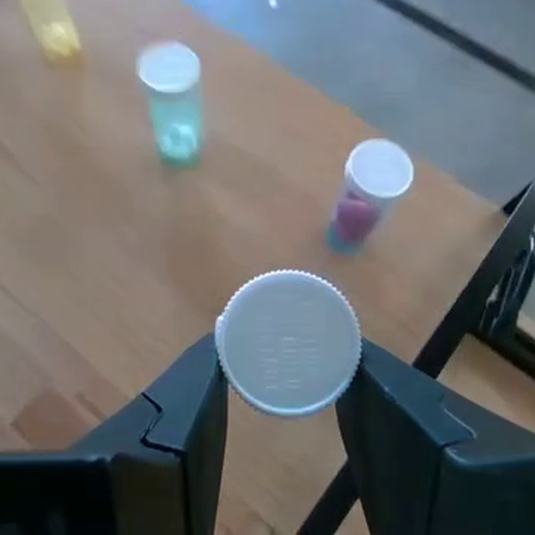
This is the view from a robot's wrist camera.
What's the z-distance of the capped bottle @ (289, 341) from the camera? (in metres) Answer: The depth is 0.088 m.
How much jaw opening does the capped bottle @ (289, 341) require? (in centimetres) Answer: Around 2.6 cm across.
